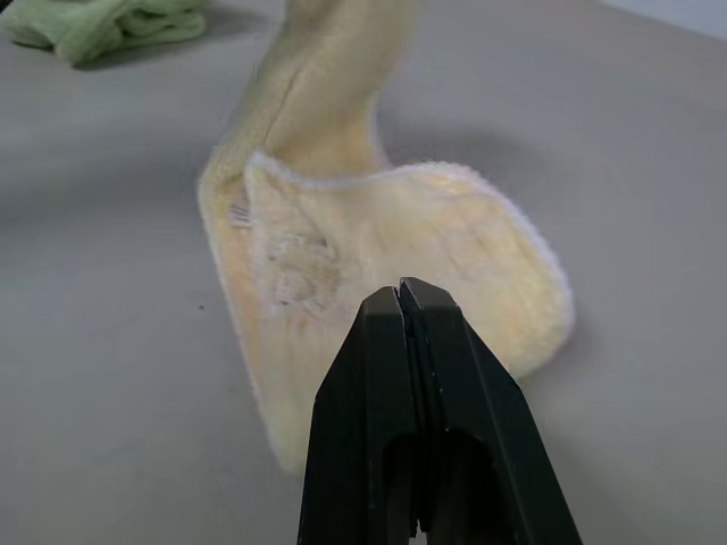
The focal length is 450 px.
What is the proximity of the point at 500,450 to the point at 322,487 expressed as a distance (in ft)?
0.08

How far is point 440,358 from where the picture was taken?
66 millimetres

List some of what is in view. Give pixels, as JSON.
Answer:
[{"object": "towel", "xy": [374, 228]}]

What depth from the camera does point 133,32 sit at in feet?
1.33

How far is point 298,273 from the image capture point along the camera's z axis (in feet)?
0.50

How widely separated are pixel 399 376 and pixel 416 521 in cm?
2.1

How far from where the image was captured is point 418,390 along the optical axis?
0.07m

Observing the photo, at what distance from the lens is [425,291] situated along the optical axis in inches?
3.31

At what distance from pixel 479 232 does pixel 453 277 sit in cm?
2.3

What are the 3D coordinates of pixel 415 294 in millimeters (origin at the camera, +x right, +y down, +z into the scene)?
(10, 4, 82)

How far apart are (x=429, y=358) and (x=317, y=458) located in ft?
0.07

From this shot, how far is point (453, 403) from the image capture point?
6.0cm

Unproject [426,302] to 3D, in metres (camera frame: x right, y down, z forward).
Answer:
(0.012, 0.005, 0.077)

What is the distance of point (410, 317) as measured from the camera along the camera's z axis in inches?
3.01

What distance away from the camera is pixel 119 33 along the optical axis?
40.0cm
